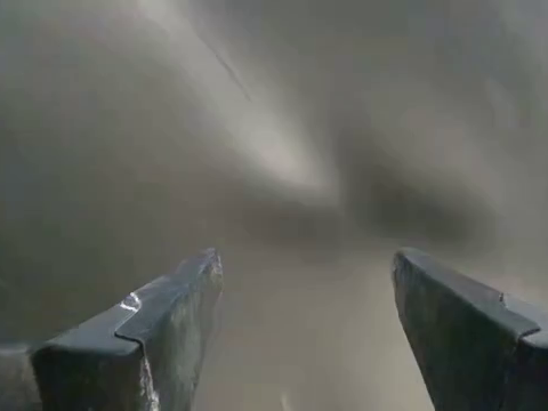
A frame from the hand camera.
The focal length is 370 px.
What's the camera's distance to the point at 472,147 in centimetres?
Roughly 15.2 centimeters
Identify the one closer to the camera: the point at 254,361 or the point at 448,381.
The point at 448,381
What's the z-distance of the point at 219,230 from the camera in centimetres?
Roughly 18.0 centimeters
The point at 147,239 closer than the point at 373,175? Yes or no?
No
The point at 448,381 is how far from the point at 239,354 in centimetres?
Roughly 12.6 centimeters
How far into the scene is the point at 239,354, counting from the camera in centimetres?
Roughly 18.5 centimeters
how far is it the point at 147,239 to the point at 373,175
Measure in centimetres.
Roughly 11.5 centimeters
